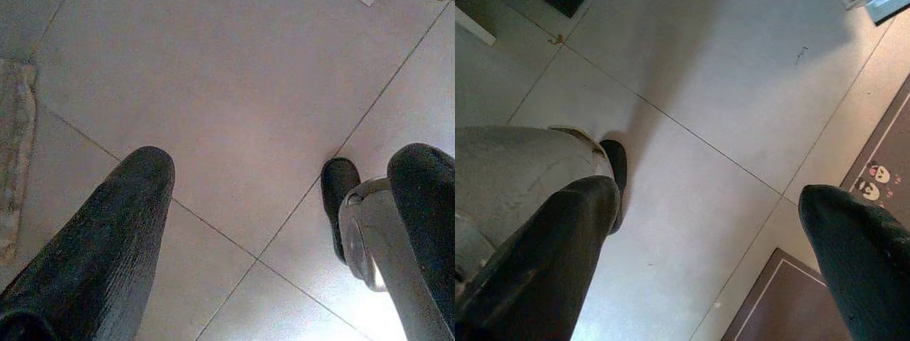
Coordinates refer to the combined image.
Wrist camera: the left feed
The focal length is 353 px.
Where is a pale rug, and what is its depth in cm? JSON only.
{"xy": [3, 155], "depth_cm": 67.1}
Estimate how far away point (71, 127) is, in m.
0.651
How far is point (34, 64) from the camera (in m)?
0.655
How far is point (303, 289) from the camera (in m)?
0.629
